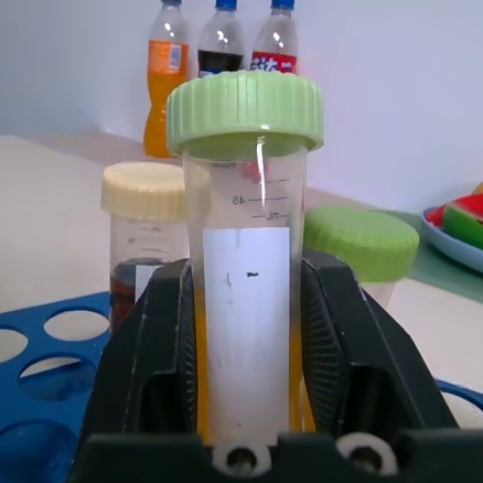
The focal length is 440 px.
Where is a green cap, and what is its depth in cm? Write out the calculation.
Position in the image: (265, 104)
Endpoints: (168, 112), (324, 109)
Span in the image = √((324 − 168)² + (112 − 109)²) = 156 px
Actual span ≈ 3.1 cm
Depth = focal length × actual span ÷ span in the image = 440 × 3.1 ÷ 156 = 8.7 cm
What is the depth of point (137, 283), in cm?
15.4
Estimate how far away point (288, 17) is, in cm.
59.0
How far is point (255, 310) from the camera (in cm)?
8.4
